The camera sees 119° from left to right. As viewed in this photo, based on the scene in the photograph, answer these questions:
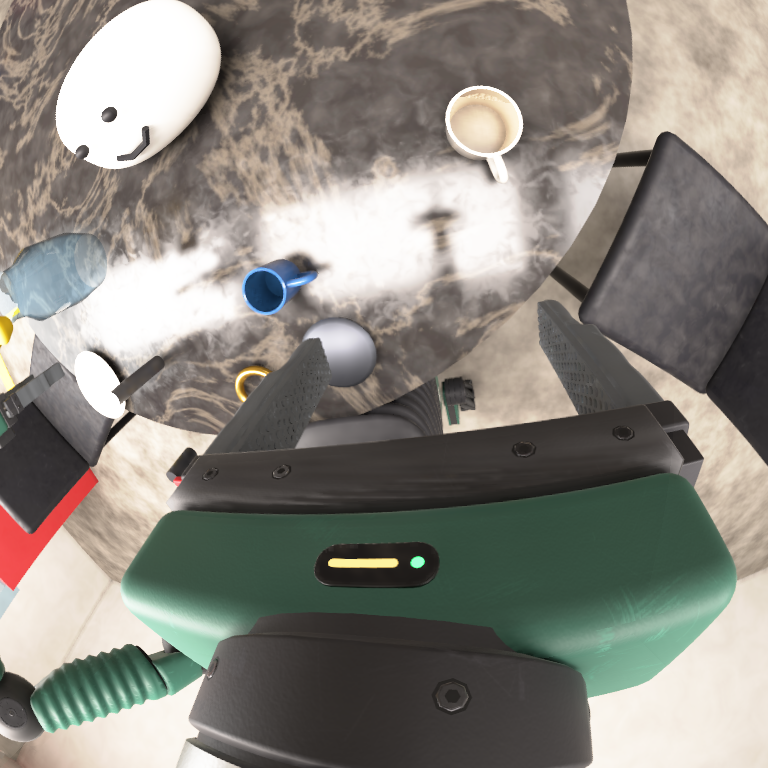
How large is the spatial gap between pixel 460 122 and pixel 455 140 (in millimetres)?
89

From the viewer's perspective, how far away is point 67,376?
3.473 ft

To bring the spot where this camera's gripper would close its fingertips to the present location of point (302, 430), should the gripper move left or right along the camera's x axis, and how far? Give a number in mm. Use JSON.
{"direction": "left", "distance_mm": 58}

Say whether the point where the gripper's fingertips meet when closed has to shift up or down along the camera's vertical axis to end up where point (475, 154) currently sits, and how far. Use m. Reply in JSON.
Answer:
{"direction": "up", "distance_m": 0.242}

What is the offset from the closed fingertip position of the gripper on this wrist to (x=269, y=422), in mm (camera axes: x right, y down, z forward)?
(-65, 36, -52)

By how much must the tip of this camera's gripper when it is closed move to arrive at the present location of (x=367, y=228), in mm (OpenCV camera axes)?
(-47, -203, 320)

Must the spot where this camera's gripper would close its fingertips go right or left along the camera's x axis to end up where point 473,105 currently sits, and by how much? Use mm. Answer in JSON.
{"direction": "right", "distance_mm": 97}

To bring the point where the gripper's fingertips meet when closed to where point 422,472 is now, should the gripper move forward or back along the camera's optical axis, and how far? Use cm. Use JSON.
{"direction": "back", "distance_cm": 11.6}

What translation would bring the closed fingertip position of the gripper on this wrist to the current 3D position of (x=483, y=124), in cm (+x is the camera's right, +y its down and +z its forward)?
(11.1, -32.6, 21.7)

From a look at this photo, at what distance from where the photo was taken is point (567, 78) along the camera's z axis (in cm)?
34.4

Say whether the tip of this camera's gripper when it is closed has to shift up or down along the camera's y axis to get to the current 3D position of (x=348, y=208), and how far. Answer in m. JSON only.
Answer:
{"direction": "up", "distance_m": 0.231}

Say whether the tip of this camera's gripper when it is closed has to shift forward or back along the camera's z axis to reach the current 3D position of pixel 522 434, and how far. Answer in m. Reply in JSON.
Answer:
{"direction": "back", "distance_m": 0.114}

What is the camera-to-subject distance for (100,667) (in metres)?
0.265

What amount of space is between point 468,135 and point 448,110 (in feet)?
0.287

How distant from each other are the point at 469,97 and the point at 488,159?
0.292ft

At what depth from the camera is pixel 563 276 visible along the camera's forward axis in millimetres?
963

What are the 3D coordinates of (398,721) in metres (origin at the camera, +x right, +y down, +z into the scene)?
(0.001, 0.032, 0.025)

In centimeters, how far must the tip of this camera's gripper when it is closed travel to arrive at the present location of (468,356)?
123.7

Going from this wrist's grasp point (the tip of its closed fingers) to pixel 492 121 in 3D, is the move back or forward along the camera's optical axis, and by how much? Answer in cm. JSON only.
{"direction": "forward", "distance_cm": 21.3}

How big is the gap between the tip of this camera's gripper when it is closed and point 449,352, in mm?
410
